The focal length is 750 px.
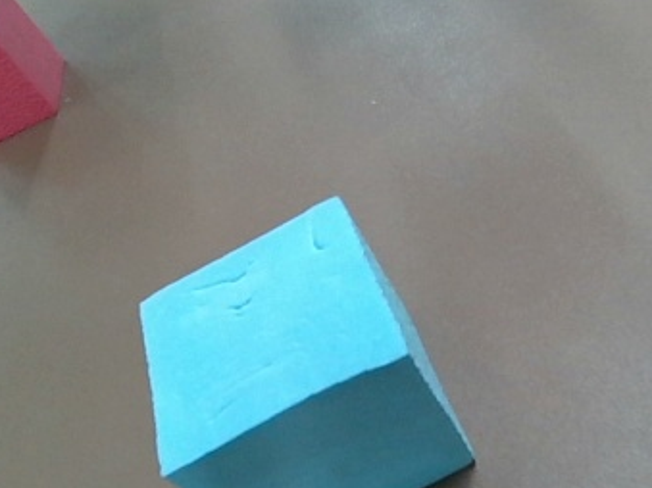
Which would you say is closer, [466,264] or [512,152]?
[466,264]

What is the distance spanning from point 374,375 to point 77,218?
0.770ft

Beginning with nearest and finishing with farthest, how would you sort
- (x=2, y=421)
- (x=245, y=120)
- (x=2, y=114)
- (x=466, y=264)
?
(x=466, y=264) → (x=2, y=421) → (x=245, y=120) → (x=2, y=114)

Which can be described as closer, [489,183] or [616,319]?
[616,319]

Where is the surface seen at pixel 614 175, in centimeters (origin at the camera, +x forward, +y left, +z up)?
(24.6, -9.8, 2.3)

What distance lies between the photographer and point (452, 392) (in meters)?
0.221

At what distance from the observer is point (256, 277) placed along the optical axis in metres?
0.197

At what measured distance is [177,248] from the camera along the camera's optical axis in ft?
1.037

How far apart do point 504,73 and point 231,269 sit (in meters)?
0.159

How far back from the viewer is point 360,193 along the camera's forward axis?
0.291m

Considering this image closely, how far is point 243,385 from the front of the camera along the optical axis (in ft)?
0.576

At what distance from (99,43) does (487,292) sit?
0.329m

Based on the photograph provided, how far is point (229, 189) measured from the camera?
0.326 meters

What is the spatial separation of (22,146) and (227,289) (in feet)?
0.905

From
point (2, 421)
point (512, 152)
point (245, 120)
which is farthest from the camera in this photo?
point (245, 120)

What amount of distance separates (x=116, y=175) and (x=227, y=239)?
0.092 m

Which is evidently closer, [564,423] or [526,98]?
[564,423]

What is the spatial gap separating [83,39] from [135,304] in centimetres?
24.4

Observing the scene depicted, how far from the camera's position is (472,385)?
220 mm

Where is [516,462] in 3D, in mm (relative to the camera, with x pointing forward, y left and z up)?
(200, -52, -60)

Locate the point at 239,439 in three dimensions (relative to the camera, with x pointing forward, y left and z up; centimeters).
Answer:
(16.8, 1.9, -4.4)

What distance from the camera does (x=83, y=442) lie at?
27.0cm

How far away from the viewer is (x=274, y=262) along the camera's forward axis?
0.649 feet
